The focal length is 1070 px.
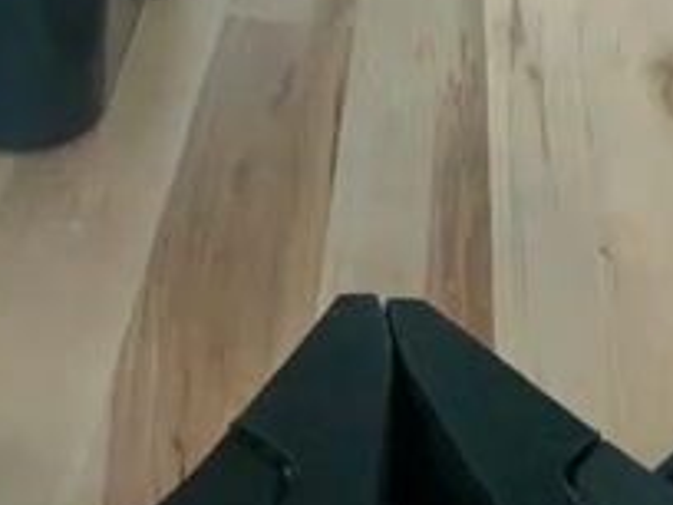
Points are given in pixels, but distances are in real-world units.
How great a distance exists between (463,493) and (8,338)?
0.195 meters

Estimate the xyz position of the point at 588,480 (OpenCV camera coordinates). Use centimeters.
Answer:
(1.6, 1.4, 6.9)

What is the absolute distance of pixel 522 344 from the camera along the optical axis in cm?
26.7

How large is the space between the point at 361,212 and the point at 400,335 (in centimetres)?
20.0

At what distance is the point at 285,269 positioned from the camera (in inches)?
10.87

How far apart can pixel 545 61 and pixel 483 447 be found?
0.300 m

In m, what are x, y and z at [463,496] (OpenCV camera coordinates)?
(0.008, 0.016, 0.074)

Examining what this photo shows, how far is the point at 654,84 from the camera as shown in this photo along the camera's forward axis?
13.96 inches

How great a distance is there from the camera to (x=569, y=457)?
0.238 feet

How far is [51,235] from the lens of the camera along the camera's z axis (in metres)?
0.274

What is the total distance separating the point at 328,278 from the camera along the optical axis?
0.902ft

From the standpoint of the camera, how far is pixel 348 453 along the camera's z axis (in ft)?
0.239

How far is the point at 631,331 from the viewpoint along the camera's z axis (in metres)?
0.274

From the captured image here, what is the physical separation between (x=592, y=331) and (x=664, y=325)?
20mm

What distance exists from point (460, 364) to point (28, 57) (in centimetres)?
21.2

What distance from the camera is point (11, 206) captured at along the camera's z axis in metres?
0.280

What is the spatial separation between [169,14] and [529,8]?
12.7cm

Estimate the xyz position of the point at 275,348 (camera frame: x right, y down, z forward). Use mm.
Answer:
(-15, 22, 257)
